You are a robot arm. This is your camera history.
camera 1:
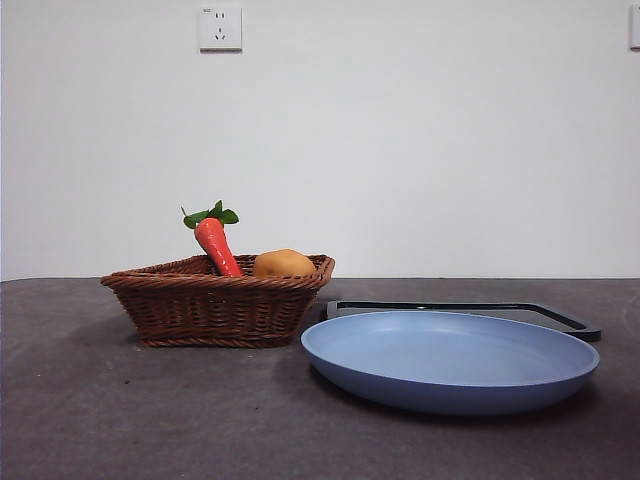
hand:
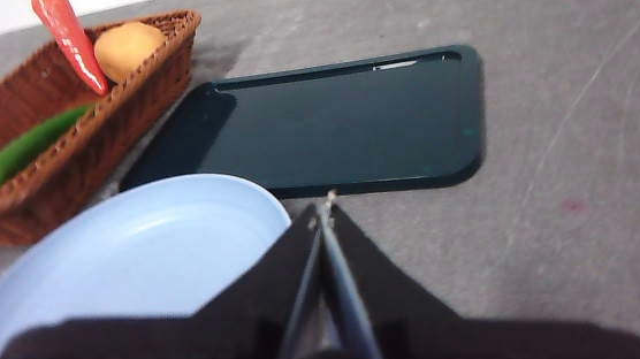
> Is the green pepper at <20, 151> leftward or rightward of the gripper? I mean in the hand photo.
Left
